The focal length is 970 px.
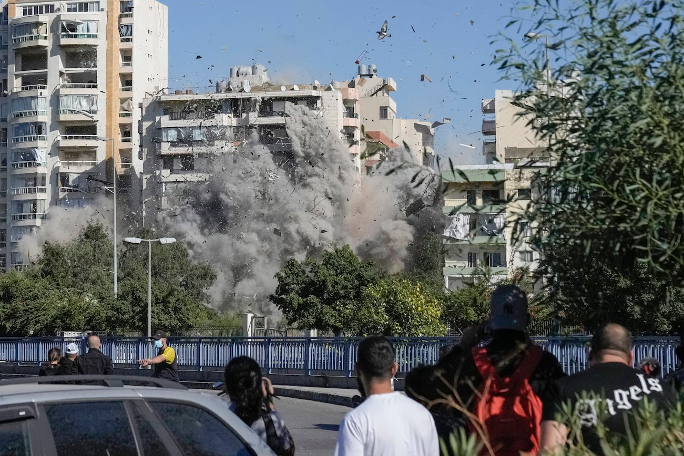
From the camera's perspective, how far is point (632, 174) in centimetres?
404

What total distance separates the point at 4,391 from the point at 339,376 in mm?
21443

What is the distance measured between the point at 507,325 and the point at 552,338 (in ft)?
53.2

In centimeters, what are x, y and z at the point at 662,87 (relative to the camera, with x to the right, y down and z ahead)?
(137, -60, 415)

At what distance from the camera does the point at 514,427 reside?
4.26 m

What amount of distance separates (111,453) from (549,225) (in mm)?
2199

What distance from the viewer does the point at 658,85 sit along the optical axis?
4.18m

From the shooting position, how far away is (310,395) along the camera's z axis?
2355 centimetres

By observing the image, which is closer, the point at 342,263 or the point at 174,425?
the point at 174,425

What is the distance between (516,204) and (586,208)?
0.52 m

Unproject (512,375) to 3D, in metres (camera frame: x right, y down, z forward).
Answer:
(0.76, 0.66, 4.33)

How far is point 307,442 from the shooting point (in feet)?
47.2

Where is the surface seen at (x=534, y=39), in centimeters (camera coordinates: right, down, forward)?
(97, -95, 487)

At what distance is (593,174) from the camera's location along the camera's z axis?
4.22 m

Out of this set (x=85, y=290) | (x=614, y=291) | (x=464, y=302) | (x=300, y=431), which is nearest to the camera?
(x=614, y=291)

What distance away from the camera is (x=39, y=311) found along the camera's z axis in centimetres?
5183

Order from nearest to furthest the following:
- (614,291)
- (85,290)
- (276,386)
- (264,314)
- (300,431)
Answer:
(614,291), (300,431), (276,386), (85,290), (264,314)

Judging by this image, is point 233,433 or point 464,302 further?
point 464,302

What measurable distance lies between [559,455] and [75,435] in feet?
6.84

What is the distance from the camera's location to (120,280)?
70.8 metres

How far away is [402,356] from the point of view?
2341cm

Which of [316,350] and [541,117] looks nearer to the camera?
[541,117]

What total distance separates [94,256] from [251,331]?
112 ft
